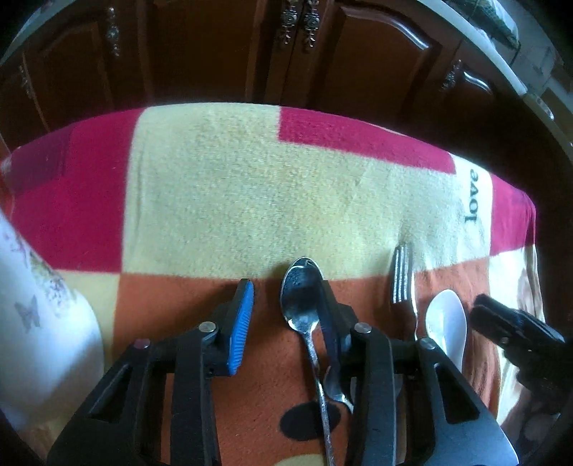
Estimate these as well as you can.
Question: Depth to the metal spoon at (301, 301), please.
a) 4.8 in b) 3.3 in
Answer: a

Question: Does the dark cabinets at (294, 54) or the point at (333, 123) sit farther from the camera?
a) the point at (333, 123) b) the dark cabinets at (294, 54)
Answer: b

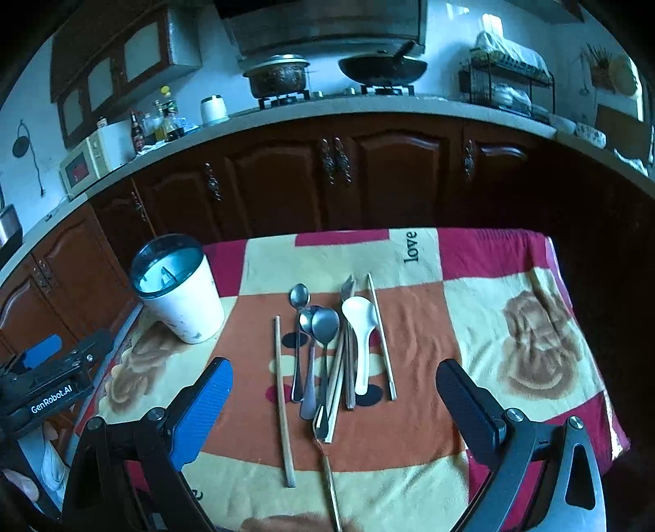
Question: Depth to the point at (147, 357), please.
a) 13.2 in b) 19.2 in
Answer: a

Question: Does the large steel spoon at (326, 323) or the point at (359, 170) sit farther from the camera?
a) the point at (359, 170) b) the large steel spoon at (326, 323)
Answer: a

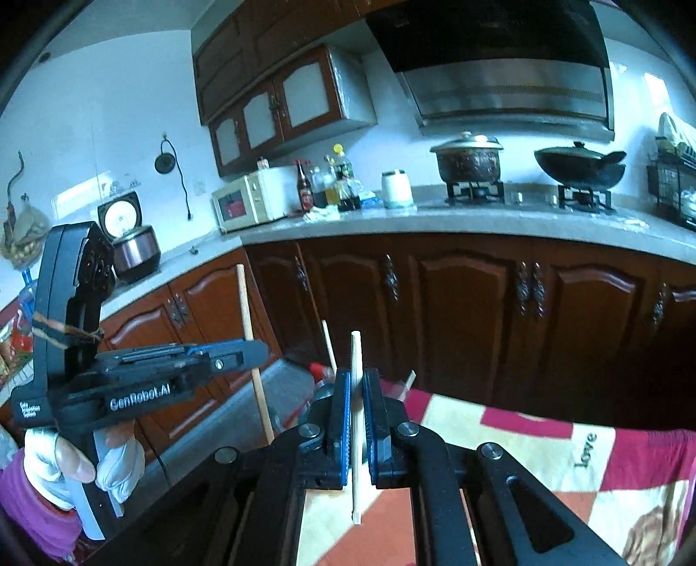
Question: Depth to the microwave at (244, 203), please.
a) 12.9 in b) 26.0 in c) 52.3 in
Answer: c

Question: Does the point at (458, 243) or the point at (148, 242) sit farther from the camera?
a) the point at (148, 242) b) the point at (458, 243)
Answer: a

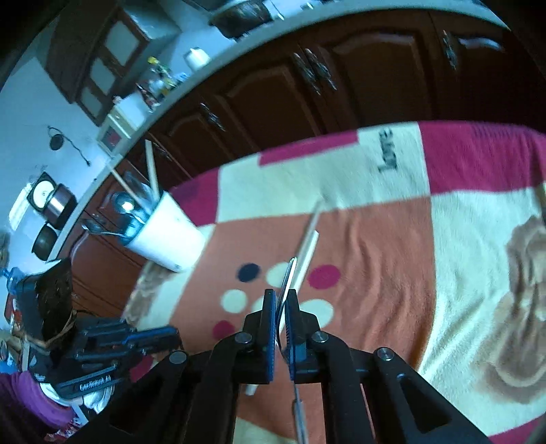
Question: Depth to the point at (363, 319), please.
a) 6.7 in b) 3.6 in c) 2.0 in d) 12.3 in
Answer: a

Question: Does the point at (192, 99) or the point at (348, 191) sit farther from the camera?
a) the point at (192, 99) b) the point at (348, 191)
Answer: a

